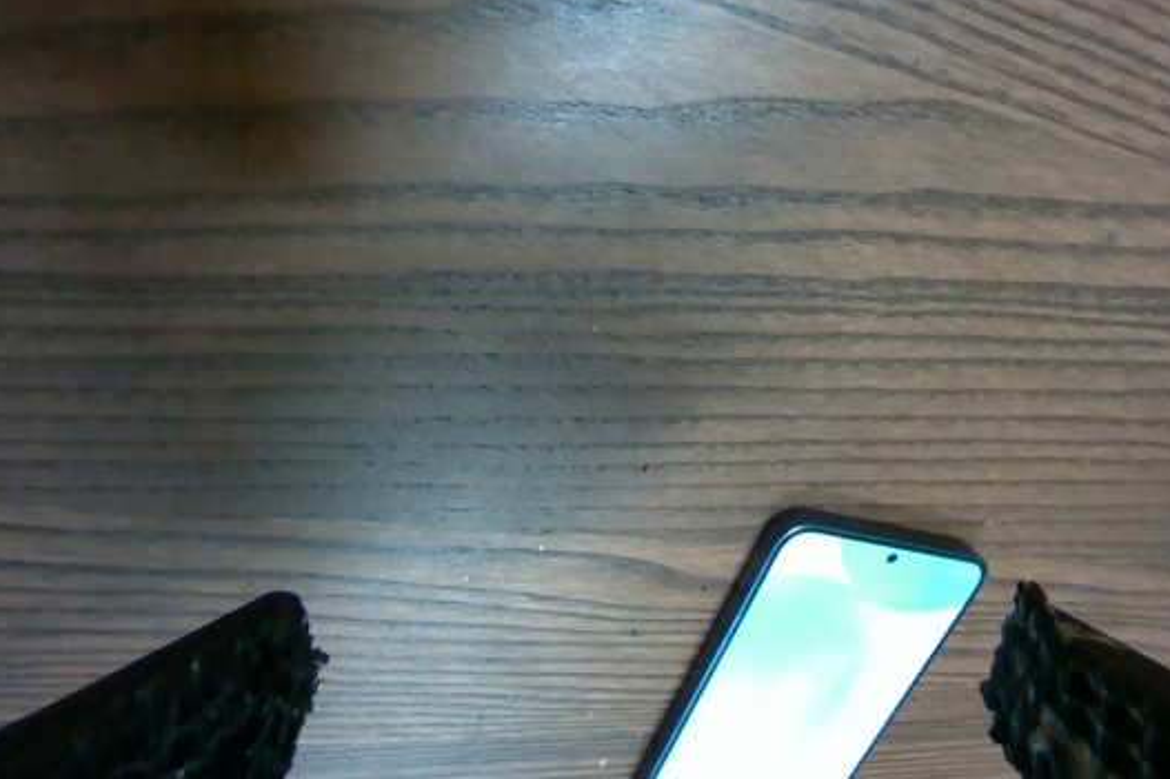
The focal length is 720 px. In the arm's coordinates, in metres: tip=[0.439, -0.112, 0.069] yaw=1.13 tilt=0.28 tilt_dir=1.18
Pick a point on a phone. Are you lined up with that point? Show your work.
Phone: pixel (853, 589)
Where the gripper would land: (568, 391)
Gap right in the image ~ 0.076 m
Gap up in the image ~ -0.068 m
Image right, in the arm's axes = (cos(yaw), sin(yaw)) = (cos(1.13), sin(1.13)) = (0.427, 0.904)
Image up, in the arm's axes = (-sin(yaw), cos(yaw)) = (-0.904, 0.427)
Move = gap right * image right + gap up * image up = 0.076 * (0.427, 0.904) + (-0.068) * (-0.904, 0.427) = (0.094, 0.040) m
Target = tip + move = (0.439, -0.112) + (0.094, 0.040) = (0.533, -0.072) m
Length of the move = sqrt(0.094**2 + 0.040**2) = 0.102 m
Lined up (within 0.02 m)? 0.102 >= 0.02, so no
